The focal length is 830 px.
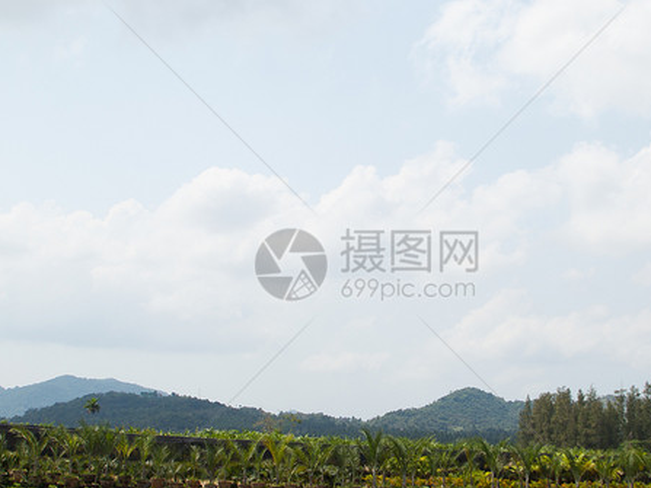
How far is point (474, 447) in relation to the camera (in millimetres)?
34126

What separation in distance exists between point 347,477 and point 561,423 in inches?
1864

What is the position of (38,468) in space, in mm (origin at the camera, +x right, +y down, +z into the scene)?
(-9616, 7582, 28112)

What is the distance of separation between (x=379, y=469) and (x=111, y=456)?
9943 mm

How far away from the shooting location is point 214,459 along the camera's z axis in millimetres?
29725

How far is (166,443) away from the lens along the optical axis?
32876 mm

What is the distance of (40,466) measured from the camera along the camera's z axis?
28.4m

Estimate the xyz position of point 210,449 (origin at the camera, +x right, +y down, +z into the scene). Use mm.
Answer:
(-4224, 7632, 30605)

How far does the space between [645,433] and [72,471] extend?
57.9 meters

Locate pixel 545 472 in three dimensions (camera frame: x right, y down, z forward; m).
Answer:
(9.07, 9.44, 33.33)

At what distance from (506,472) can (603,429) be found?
40.9 meters

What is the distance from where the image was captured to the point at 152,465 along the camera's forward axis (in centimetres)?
2925

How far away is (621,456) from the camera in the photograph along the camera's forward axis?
114ft

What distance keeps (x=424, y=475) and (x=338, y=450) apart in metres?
3.52

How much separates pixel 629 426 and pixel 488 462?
46091 millimetres

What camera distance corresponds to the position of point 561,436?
237 ft

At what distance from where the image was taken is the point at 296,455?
30.2m

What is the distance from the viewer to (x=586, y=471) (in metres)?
33.9
